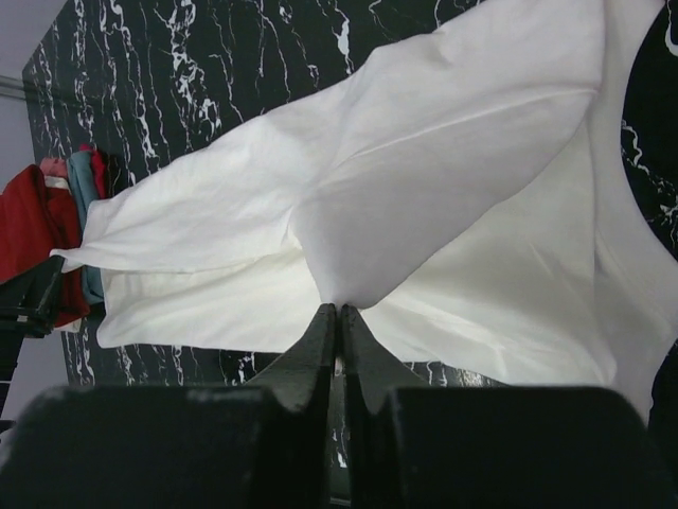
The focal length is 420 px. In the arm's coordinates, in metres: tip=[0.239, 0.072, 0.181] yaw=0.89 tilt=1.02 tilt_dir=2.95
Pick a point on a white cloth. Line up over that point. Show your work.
White cloth: pixel (227, 251)
Going straight down, the gripper lands at: (483, 284)
Error right in the image ≈ -0.261 m
Error up in the image ≈ 0.023 m
Image right, in the arm's axes = (cos(yaw), sin(yaw)) = (cos(0.89), sin(0.89)) = (0.629, 0.777)
Image up, in the arm's axes = (-sin(yaw), cos(yaw)) = (-0.777, 0.629)
Move = error right × image right + error up × image up = -0.261 × (0.629, 0.777) + 0.023 × (-0.777, 0.629) = (-0.182, -0.188) m
New position = tip + move = (0.239, 0.072) + (-0.182, -0.188) = (0.057, -0.116) m
Length of the move = √((-0.182)² + (-0.188)²) = 0.262 m
Already lined up (within 0.02 m)? 0.262 ≥ 0.02, so no
